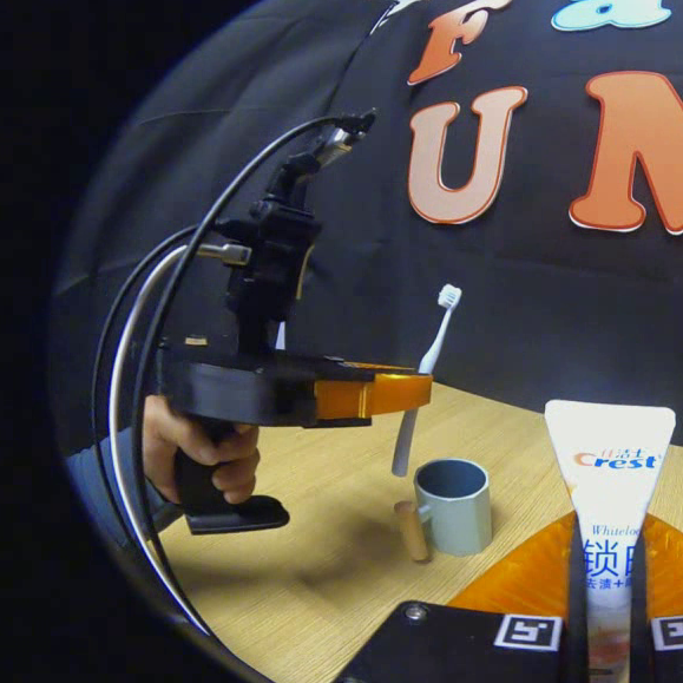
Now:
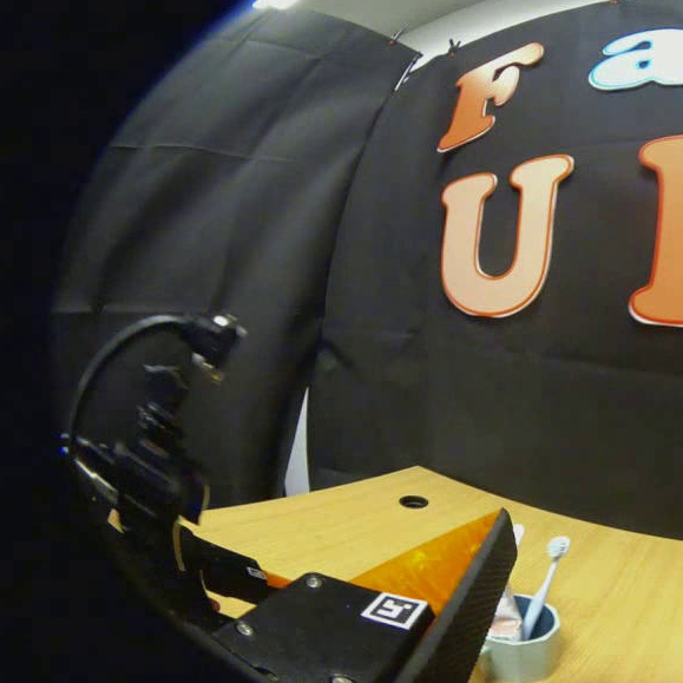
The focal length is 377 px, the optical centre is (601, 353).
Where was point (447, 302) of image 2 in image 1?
[412, 212]
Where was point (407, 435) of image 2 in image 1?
[375, 334]
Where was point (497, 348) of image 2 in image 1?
[456, 250]
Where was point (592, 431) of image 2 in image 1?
[537, 324]
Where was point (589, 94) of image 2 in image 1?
[549, 34]
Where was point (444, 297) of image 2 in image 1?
[409, 208]
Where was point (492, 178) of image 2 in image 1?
[455, 106]
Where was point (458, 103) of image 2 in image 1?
[429, 42]
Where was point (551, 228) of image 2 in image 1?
[505, 148]
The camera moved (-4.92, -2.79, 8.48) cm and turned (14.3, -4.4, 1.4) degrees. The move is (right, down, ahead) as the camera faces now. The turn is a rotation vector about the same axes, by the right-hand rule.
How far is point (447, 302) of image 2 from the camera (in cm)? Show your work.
Match in image 1: (412, 212)
Lens distortion: too large to triangulate
Depth by eye ≈ 71.6 cm
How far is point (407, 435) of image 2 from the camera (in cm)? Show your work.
Match in image 1: (375, 334)
Lens distortion: too large to triangulate
Depth by eye ≈ 76.0 cm
